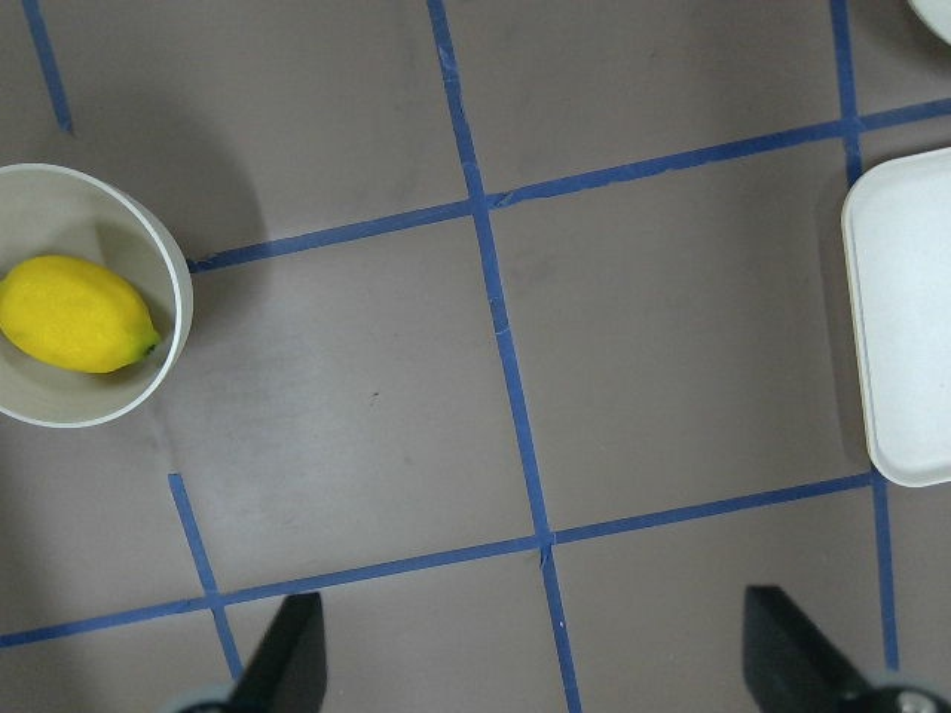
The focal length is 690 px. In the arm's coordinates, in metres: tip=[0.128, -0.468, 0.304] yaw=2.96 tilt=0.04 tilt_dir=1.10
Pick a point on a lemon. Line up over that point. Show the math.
Lemon: at (70, 312)
Going straight down, the gripper lands at: (503, 371)
Error right in the picture ≈ -0.251 m
Error up in the picture ≈ 0.051 m
Picture right, in the arm's axes = (cos(yaw), sin(yaw)) = (cos(2.96), sin(2.96)) = (-0.984, 0.181)
Picture up, in the arm's axes = (-sin(yaw), cos(yaw)) = (-0.181, -0.984)
Move = error right × picture right + error up × picture up = -0.251 × (-0.984, 0.181) + 0.051 × (-0.181, -0.984) = (0.238, -0.096) m
Goal = tip + move = (0.128, -0.468) + (0.238, -0.096) = (0.366, -0.564) m
Distance to move = √(0.238² + (-0.096)²) = 0.257 m
Already lined up (within 0.02 m)? 0.257 ≥ 0.02, so no
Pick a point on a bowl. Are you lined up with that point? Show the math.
Bowl: at (57, 211)
Going straight down, the gripper lands at: (503, 371)
Error right in the picture ≈ -0.282 m
Error up in the picture ≈ 0.112 m
Picture right, in the arm's axes = (cos(yaw), sin(yaw)) = (cos(2.96), sin(2.96)) = (-0.984, 0.181)
Picture up, in the arm's axes = (-sin(yaw), cos(yaw)) = (-0.181, -0.984)
Move = error right × picture right + error up × picture up = -0.282 × (-0.984, 0.181) + 0.112 × (-0.181, -0.984) = (0.257, -0.161) m
Goal = tip + move = (0.128, -0.468) + (0.257, -0.161) = (0.385, -0.629) m
Distance to move = √(0.257² + (-0.161)²) = 0.303 m
Lined up (within 0.02 m)? 0.303 ≥ 0.02, so no
